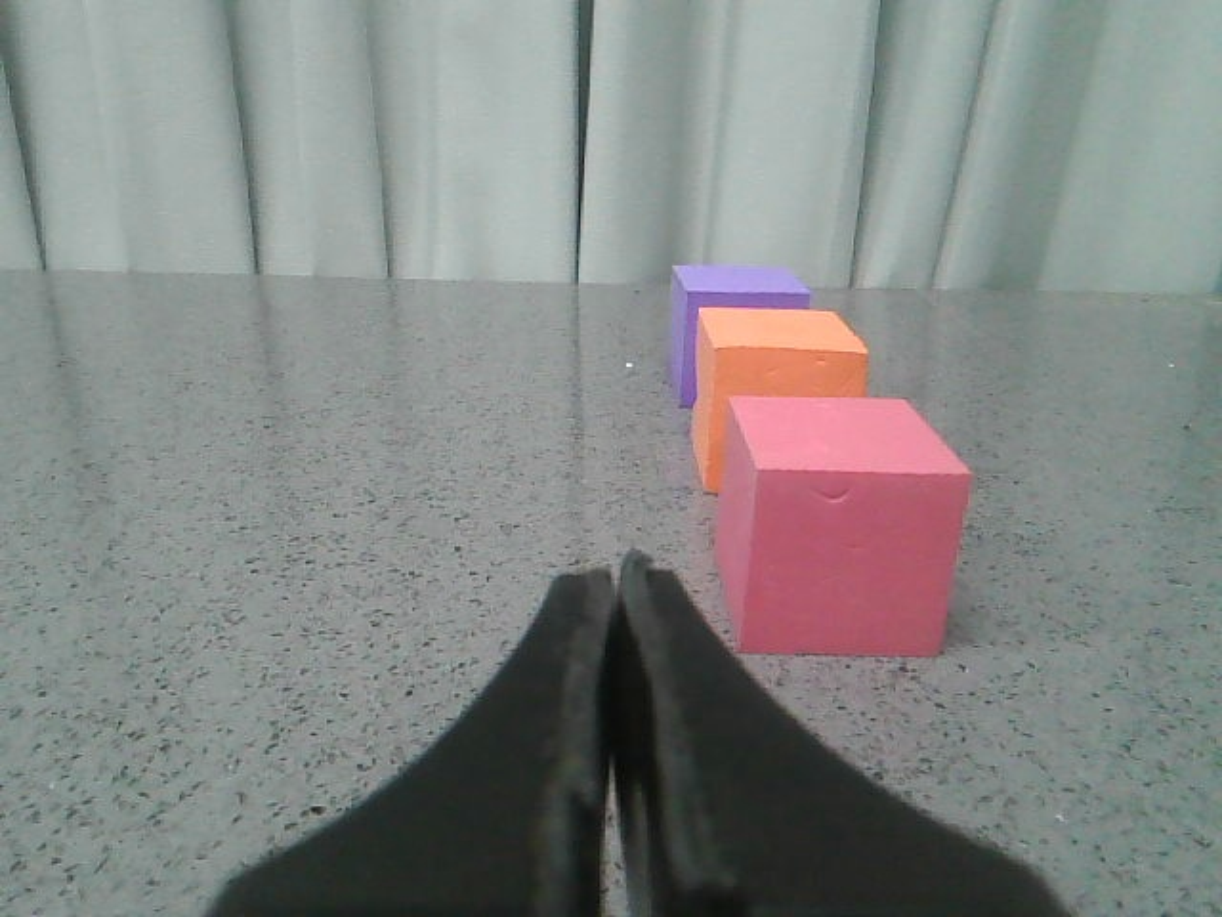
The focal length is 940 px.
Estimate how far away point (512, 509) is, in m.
0.36
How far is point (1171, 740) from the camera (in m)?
0.25
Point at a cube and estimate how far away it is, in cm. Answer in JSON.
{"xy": [842, 505], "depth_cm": 26.1}
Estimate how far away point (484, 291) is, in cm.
67.7
